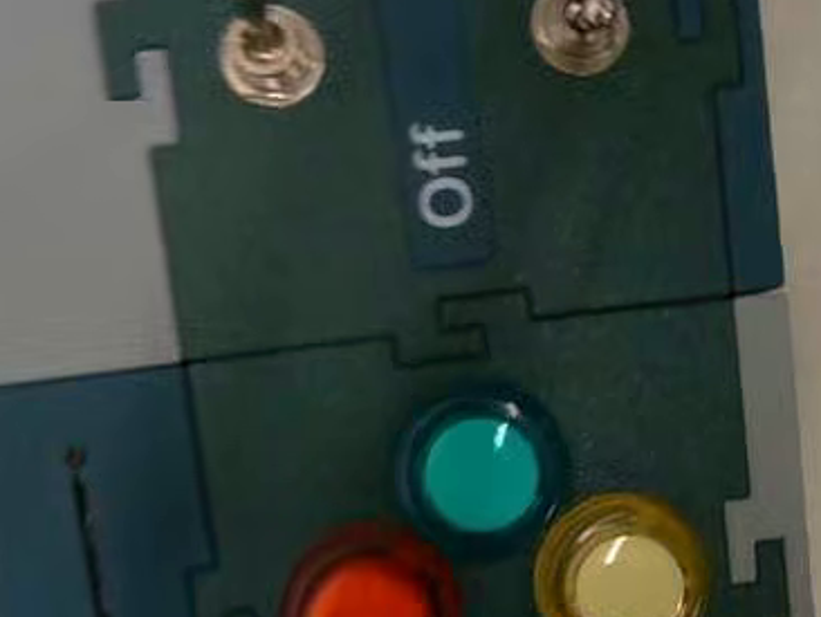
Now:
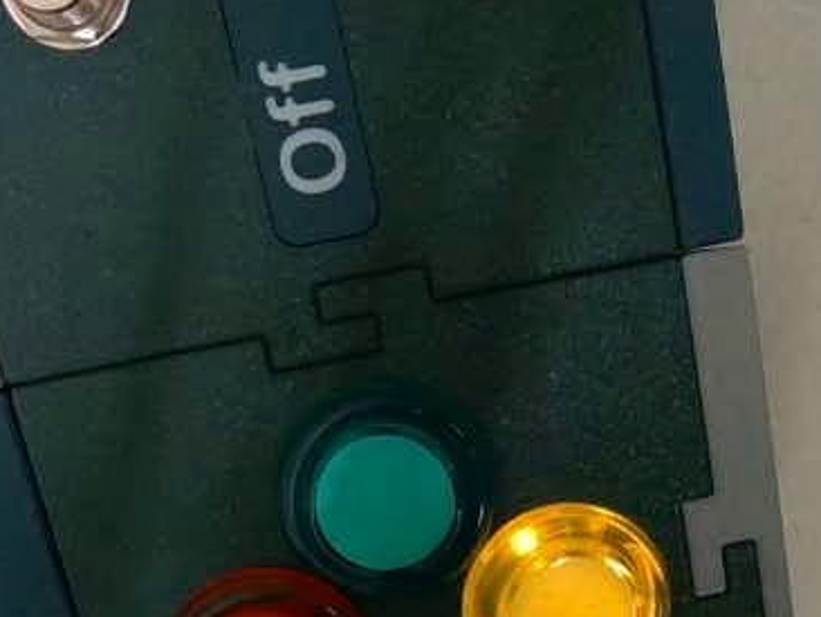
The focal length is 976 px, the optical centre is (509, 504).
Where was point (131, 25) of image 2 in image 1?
[320, 91]
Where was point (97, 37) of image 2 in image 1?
[290, 98]
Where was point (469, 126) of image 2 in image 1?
[570, 185]
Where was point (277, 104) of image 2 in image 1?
[422, 157]
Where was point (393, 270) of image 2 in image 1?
[501, 292]
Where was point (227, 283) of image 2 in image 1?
[369, 293]
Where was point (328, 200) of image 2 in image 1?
[455, 233]
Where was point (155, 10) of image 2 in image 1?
[340, 81]
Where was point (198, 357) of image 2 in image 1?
[340, 350]
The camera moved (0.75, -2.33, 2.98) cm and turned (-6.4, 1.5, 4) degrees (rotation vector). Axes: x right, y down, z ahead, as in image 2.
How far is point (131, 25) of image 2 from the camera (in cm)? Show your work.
In image 1: (320, 91)
Lens distortion: small
With the camera's turn undone = (320, 91) rotated by (6.4, -1.5, -4) degrees = (248, -31)
Parallax in x = 248 - 131 = 117 px
Pixels from centre = 248 - 509 = -261 px
Depth = (focal length * move right - pixels from centre * move ahead) / parallax = (976 * 0.75 - (-261) * 2.98) / 117 = (732 - (-777.78)) / 117 = 1509.78 / 117 = 12.9 cm
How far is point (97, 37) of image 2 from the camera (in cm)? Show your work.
In image 1: (290, 98)
Lens distortion: small
With the camera's turn undone = (290, 98) rotated by (6.4, -1.5, -4) degrees = (217, -21)
Parallax in x = 217 - 97 = 120 px
Pixels from centre = 217 - 509 = -292 px
Depth = (focal length * move right - pixels from centre * move ahead) / parallax = (976 * 0.75 - (-292) * 2.98) / 120 = (732 - (-870.16)) / 120 = 1602.16 / 120 = 13.4 cm
